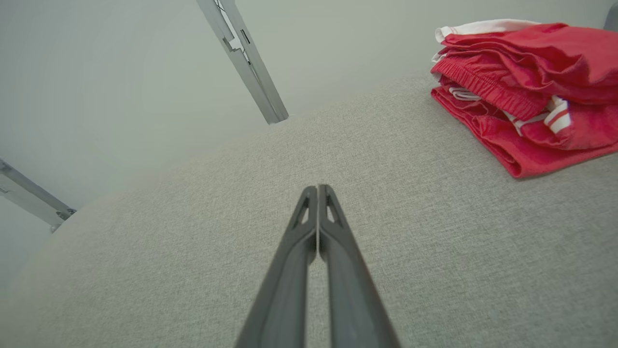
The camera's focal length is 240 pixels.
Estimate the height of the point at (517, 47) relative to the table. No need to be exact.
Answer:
approx. 8 cm
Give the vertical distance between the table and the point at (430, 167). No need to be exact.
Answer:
approx. 0 cm
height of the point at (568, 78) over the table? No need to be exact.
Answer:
approx. 6 cm
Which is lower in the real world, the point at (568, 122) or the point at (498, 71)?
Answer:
the point at (568, 122)
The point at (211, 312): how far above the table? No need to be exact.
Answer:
approx. 0 cm
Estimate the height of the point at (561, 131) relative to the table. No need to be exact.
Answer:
approx. 3 cm
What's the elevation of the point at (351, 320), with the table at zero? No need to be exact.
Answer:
approx. 13 cm
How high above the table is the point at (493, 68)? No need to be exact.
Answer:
approx. 6 cm
